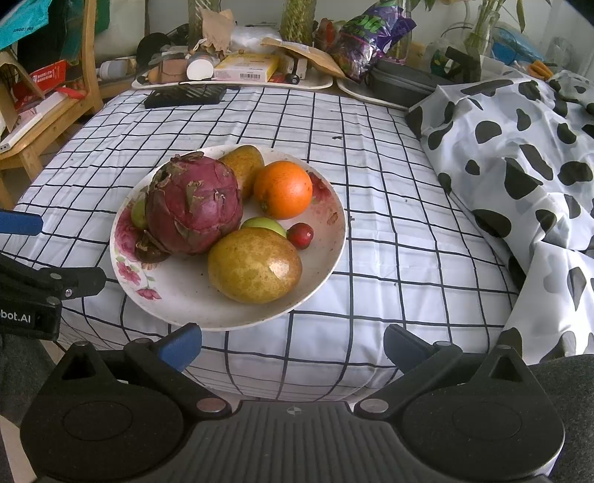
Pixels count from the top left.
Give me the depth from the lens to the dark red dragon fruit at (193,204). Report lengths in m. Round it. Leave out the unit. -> 0.16
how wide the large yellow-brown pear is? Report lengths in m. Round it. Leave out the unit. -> 0.06
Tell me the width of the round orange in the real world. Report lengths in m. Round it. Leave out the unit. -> 0.05
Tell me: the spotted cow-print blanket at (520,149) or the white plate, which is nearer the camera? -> white plate
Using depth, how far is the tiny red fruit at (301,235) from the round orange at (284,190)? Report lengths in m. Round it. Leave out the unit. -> 0.04
